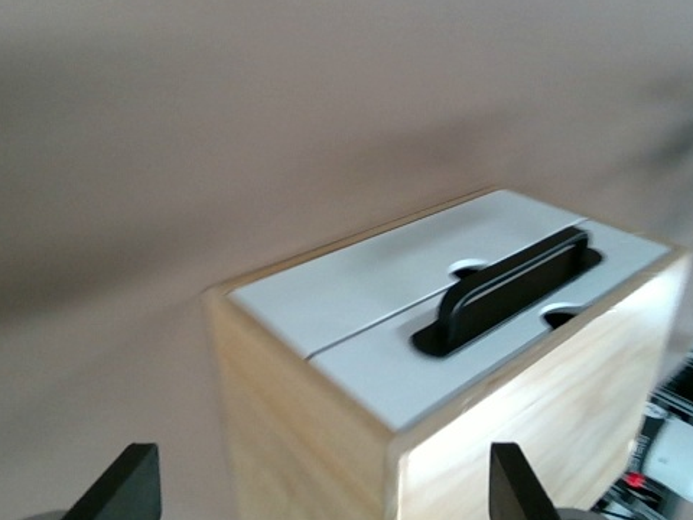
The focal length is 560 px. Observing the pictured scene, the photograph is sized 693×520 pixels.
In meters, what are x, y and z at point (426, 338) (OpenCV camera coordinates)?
(0.051, 0.050, 0.359)

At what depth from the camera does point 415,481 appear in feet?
0.966

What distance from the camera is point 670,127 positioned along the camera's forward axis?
88.8 centimetres

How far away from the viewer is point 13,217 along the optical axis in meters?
0.317

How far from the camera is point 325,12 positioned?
396mm

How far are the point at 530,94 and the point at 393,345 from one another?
1.234 ft

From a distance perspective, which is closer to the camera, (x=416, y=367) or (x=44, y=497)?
(x=416, y=367)

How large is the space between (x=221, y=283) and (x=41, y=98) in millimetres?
178

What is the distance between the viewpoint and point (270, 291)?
1.405 ft

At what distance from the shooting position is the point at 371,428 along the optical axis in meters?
0.295

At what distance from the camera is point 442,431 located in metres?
0.294

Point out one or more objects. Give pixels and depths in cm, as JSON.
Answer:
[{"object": "box", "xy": [451, 396], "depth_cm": 31.6}]

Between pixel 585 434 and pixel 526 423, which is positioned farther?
pixel 585 434

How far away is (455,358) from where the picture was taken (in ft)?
1.136

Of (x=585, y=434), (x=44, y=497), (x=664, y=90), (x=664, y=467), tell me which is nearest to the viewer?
(x=44, y=497)

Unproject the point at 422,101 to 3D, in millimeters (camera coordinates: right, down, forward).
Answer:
(68, -141, 494)

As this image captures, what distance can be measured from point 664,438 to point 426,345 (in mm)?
786

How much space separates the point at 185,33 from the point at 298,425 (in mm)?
252
